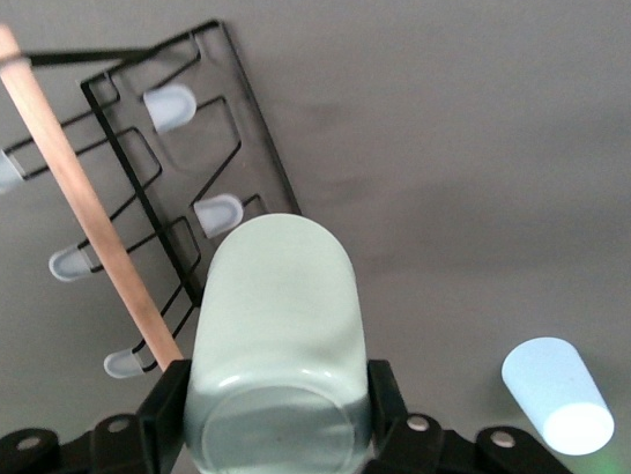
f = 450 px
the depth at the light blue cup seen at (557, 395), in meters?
It's about 0.386 meters away.
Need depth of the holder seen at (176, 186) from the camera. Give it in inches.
Close to 15.6 inches.
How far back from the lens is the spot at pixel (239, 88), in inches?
14.3 inches, roughly.
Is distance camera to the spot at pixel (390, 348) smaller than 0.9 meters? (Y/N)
Y
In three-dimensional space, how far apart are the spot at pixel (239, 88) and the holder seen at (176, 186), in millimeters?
Roughly 105 millimeters.
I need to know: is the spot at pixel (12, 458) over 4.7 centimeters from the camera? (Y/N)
Y
